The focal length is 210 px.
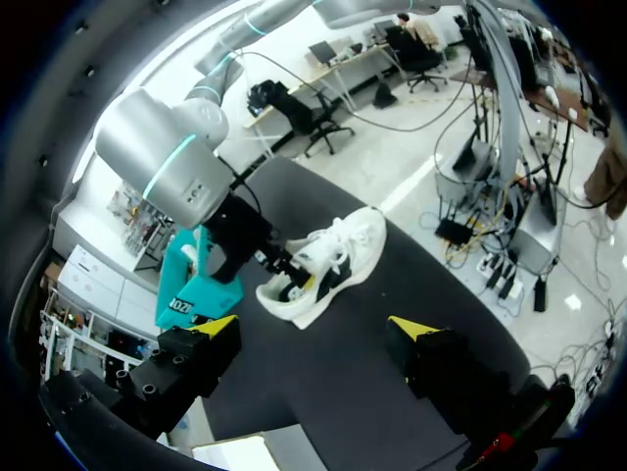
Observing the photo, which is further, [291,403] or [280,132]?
[280,132]

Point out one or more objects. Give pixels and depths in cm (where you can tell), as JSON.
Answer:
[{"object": "teal box", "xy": [181, 285]}, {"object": "shoe", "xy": [338, 257], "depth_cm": 36.5}]

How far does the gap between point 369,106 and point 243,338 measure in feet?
10.284

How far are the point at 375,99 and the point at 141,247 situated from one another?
4.280 meters

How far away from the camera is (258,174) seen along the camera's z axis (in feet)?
3.209

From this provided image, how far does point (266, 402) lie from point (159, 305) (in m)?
0.475

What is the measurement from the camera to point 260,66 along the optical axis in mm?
2197

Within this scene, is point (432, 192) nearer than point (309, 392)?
No

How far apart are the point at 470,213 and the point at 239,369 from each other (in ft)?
4.104

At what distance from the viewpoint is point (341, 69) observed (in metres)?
2.703

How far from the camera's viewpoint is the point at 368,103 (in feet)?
8.397

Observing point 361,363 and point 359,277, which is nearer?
point 361,363

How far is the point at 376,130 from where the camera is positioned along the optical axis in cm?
203.8

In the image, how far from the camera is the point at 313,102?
9.018 ft

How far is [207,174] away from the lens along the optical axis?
0.195 m

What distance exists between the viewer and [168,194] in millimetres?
176

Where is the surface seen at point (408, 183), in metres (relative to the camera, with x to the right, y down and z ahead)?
(0.716, -0.434, 1.429)

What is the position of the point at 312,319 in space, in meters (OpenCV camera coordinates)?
(-0.005, 0.156, 0.393)
